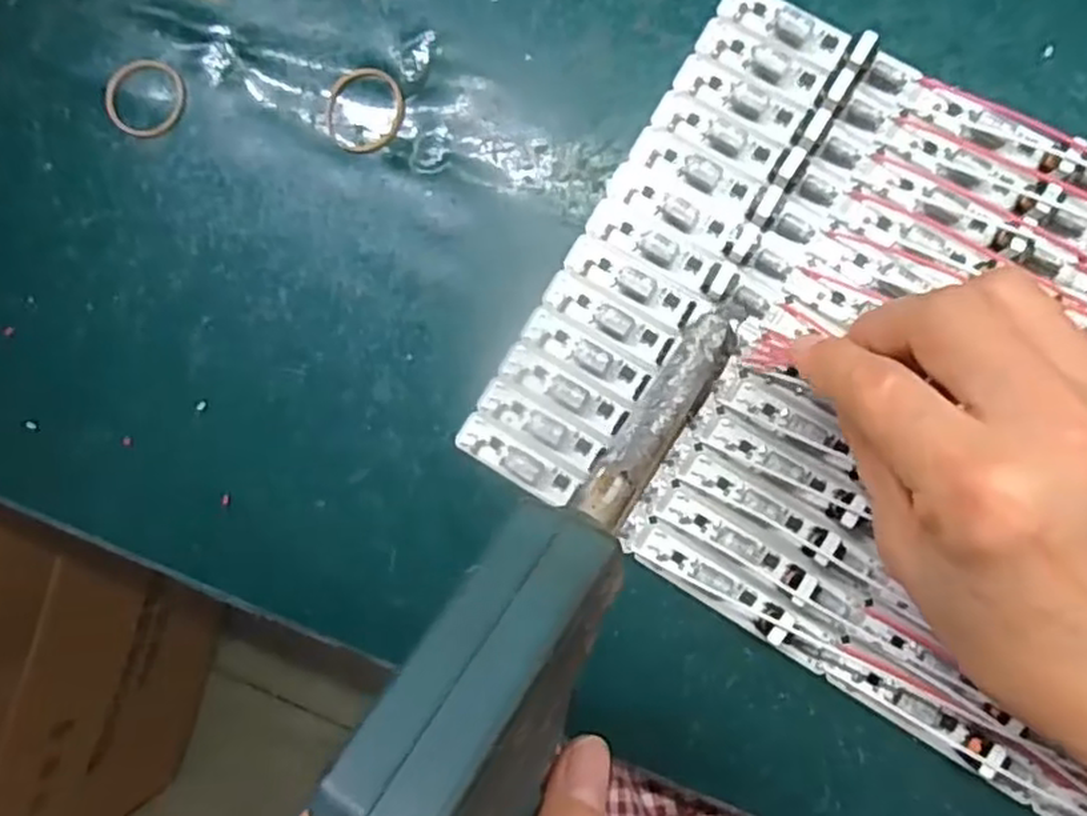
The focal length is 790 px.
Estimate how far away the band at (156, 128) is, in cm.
30.6
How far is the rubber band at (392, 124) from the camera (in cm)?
29.5
